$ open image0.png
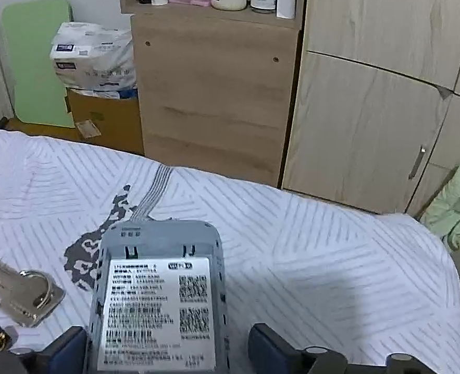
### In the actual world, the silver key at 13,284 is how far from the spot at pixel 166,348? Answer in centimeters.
9.9

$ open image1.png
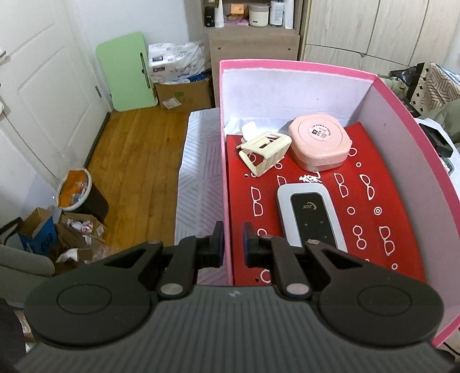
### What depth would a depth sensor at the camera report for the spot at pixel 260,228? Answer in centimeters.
20.0

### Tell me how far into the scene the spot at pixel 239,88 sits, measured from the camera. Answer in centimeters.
22.9

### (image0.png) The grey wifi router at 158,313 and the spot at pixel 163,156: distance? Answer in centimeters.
114.1

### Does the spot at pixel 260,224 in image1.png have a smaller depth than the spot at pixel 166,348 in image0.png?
no

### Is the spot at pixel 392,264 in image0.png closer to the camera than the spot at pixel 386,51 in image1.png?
yes

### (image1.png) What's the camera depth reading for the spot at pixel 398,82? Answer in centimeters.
85.7

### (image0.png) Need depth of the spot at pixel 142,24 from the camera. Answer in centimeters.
97.8

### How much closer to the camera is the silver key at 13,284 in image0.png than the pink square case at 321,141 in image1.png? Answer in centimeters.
6.3

